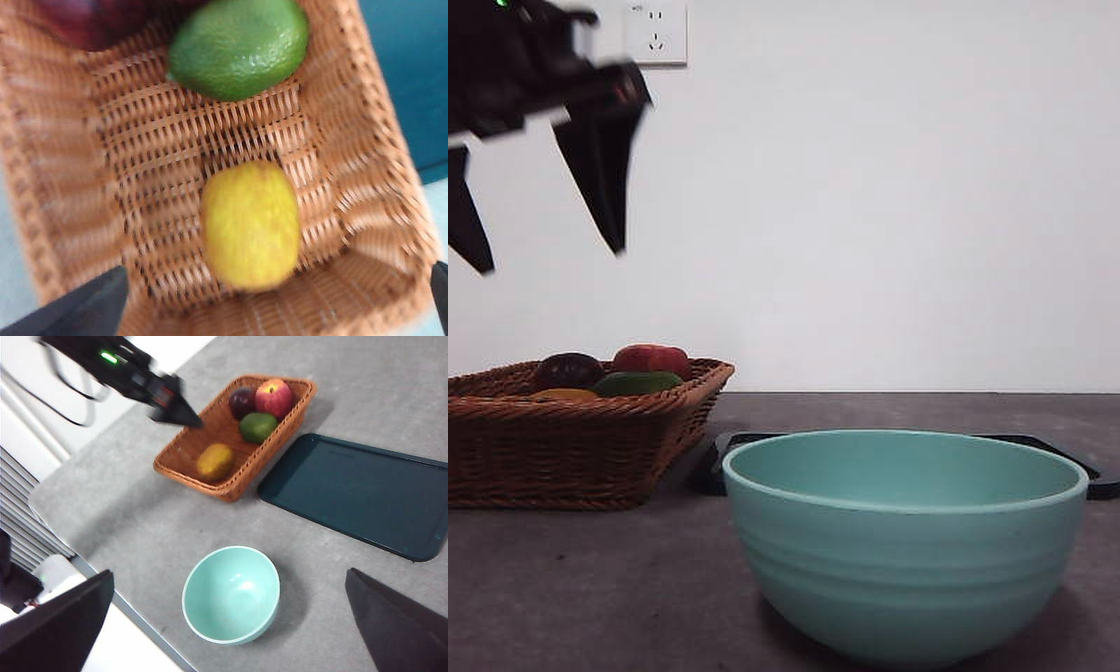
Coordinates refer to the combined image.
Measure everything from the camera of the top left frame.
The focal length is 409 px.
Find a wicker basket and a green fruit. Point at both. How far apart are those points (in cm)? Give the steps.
Wicker basket: pixel (366, 186), depth ≈ 23.4 cm
Green fruit: pixel (238, 43), depth ≈ 21.4 cm
Offset in the image plane ≈ 10.3 cm
Depth offset = 23.4 - 21.4 = 2.0 cm
Total distance = √(offset in the image plane² + depth offset²) = √(10.3² + 2.0²) = 10.5 cm
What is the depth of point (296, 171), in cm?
26.3
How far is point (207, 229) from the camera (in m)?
0.213
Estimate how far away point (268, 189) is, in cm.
21.2
